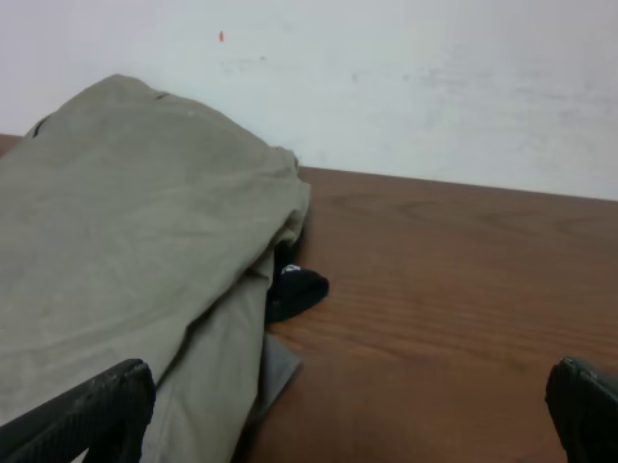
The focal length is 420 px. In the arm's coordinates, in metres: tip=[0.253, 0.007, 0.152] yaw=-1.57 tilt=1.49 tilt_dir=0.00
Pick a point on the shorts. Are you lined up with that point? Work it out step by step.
Shorts: at (106, 256)
Going straight down, the gripper lands: below the image
Gap right in the image ~ -0.149 m
Gap up in the image ~ 0.155 m
Image right, in the arm's axes = (cos(yaw), sin(yaw)) = (cos(-1.57), sin(-1.57)) = (0.001, -1.000)
Image up, in the arm's axes = (-sin(yaw), cos(yaw)) = (1.000, 0.001)
Move = gap right * image right + gap up * image up = -0.149 * (0.001, -1.000) + 0.155 * (1.000, 0.001) = (0.155, 0.149) m
Goal = tip + move = (0.253, 0.007) + (0.155, 0.149) = (0.408, 0.156) m
Distance to move = sqrt(0.155**2 + 0.149**2) = 0.215 m
Lined up (within 0.02 m)? 0.215 >= 0.02, so no
